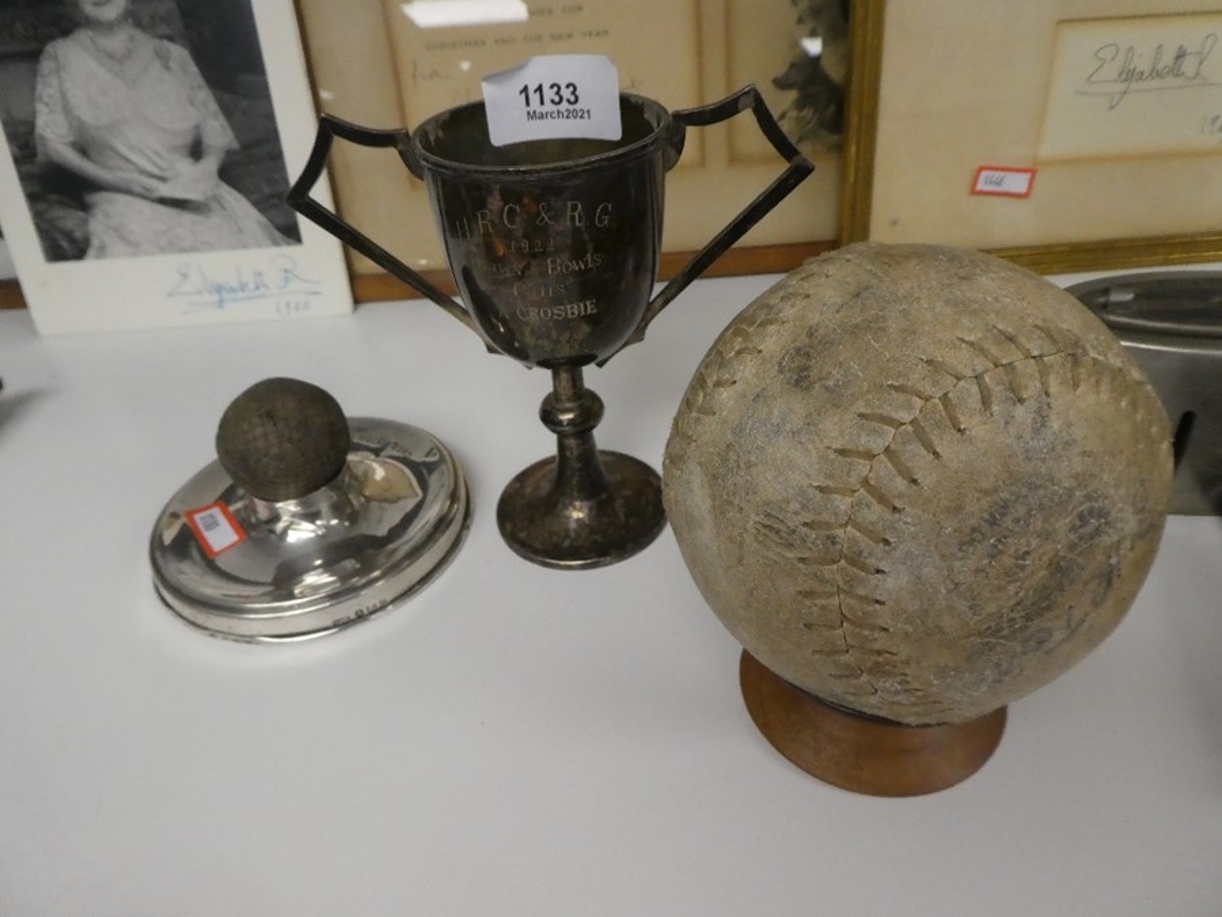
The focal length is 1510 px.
1. What is the maximum extent of the trophy cup handle at x=751, y=211? Tell me briefly.
Looks like 0.097 metres.
2. will need to grip the trophy cup stem, how wide is it
Answer in a sentence.
I'd say 0.056 metres.
3. Judging by the image, how wide do you think the chrome domed lid at x=307, y=518 is? Tell me briefly.
0.110 metres or so.
4. For a 0.09 metres opening, is the worn baseball narrow enough? Write 1 for yes and 0 for no.
0
5. Tell me the distance between the trophy cup stem at x=580, y=491 and the worn baseball at x=919, y=480. Tell me briefly.
Estimated: 0.180 metres.
6. What's the camera's distance to the chrome domed lid at x=307, y=518? Tell me briefly.
Roughly 0.527 metres.
